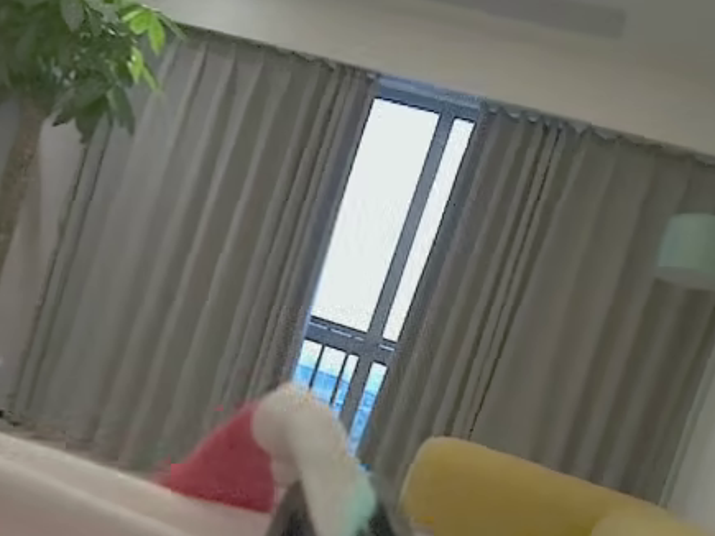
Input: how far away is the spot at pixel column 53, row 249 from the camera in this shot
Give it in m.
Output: ~3.90 m.
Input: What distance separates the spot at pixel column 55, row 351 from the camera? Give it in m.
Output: ~3.79 m.
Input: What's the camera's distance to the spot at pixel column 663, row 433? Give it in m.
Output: ~3.30 m.
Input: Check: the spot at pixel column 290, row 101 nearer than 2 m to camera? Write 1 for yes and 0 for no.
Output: 0
